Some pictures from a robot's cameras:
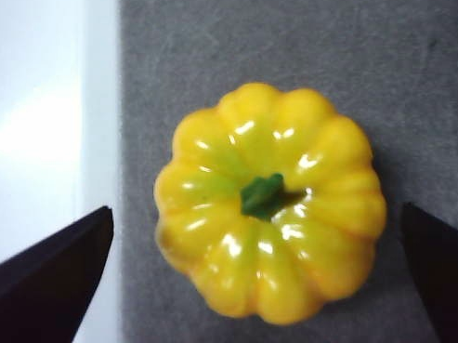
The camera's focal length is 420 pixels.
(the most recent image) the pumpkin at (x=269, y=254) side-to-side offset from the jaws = 0.3 centimeters right
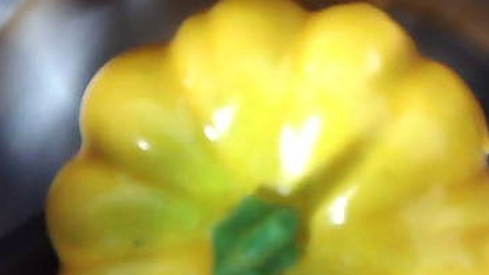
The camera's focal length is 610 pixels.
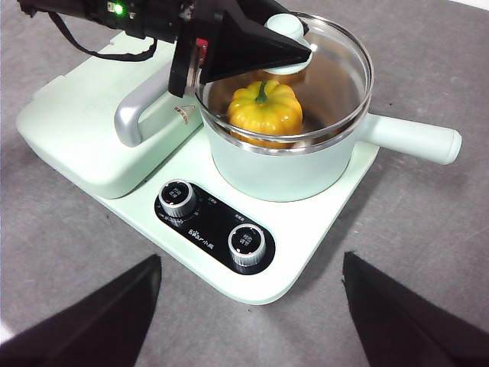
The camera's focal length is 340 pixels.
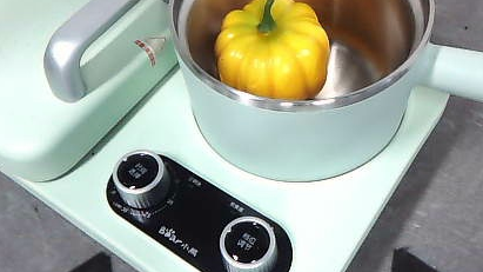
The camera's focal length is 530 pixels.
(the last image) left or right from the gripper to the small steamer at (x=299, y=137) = right
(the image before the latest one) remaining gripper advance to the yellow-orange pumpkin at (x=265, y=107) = 24.6 centimeters
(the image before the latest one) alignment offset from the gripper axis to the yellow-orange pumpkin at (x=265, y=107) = 1.5 centimeters right, then 1.7 centimeters up
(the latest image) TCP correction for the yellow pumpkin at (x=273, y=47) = 1.6 centimeters right, then 0.4 centimeters up
